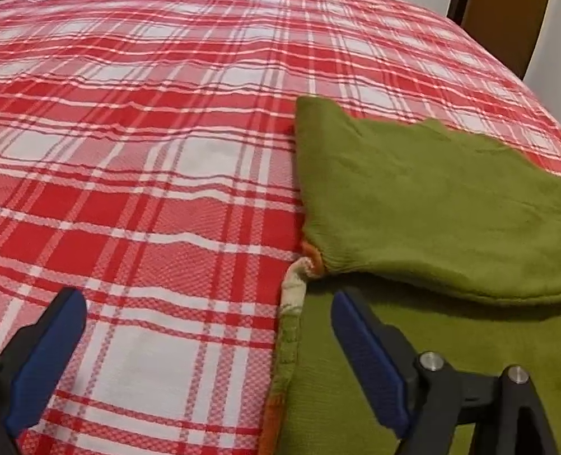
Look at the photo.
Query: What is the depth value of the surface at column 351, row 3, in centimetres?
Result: 81.7 centimetres
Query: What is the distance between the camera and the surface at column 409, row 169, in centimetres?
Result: 28.8 centimetres
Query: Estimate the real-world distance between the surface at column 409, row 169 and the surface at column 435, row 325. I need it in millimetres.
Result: 148 millimetres
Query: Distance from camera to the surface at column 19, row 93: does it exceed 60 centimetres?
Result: no
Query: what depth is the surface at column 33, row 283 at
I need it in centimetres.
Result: 15.4 centimetres
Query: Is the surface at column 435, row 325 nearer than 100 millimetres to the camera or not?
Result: no
